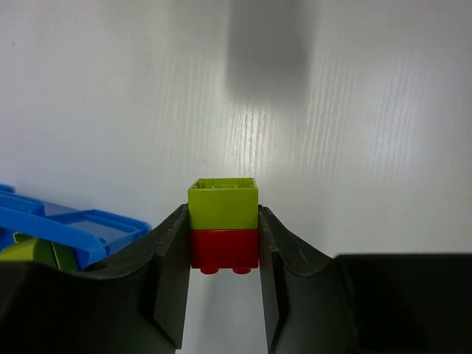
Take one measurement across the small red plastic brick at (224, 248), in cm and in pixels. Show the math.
Physical size ≈ 1.9 cm
Endpoints: (224, 230), (225, 268)
Apparent size = √((225 - 224)² + (268 - 230)²) = 38 px
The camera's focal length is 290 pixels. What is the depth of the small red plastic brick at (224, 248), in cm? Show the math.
Depth = focal length × physical size / apparent size = 290 × 1.9 / 38 = 14.5 cm
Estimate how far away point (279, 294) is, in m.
0.07
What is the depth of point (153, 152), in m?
0.25
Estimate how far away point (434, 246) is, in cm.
23.0
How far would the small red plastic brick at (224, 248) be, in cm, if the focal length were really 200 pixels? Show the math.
Depth = focal length × physical size / apparent size = 200 × 1.9 / 38 = 10.0 cm
